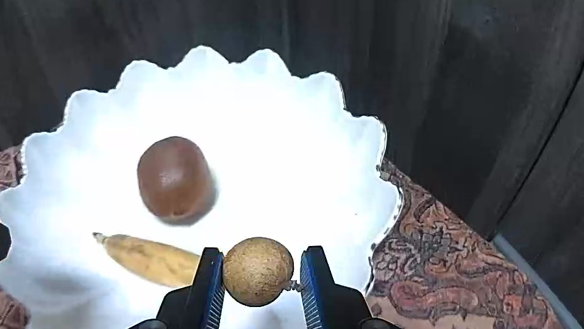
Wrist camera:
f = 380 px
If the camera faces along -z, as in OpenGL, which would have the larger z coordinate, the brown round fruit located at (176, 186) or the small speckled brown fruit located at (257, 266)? The small speckled brown fruit.
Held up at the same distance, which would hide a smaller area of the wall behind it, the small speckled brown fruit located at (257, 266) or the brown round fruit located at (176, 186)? The small speckled brown fruit.
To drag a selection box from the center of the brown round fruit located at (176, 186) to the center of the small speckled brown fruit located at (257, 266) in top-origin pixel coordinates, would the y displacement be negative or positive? Positive.
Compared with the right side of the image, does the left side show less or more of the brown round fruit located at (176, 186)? More.
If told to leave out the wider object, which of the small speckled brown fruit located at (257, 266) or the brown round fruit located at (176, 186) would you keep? The small speckled brown fruit.
